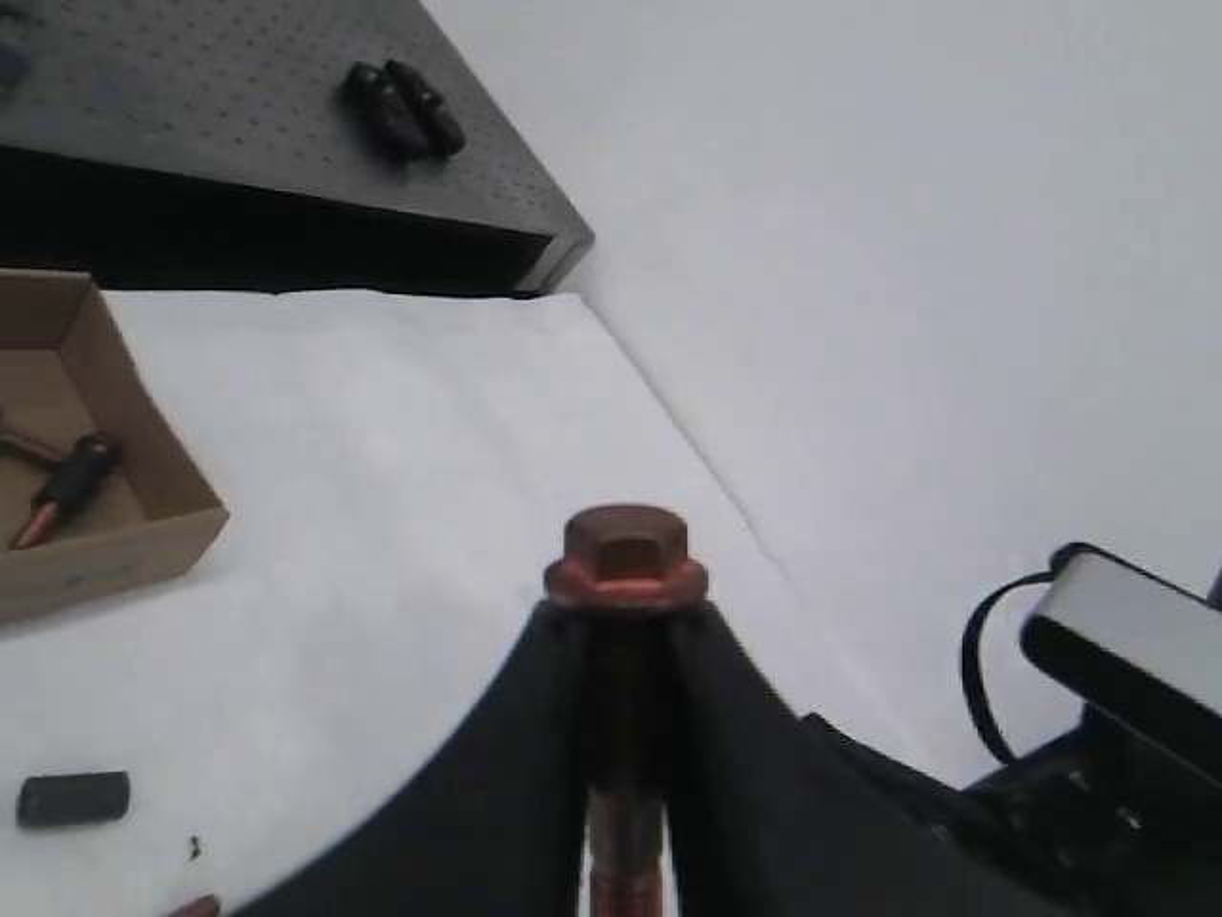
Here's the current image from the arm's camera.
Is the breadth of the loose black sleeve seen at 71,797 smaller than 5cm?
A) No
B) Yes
B
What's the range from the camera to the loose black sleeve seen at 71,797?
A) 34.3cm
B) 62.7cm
A
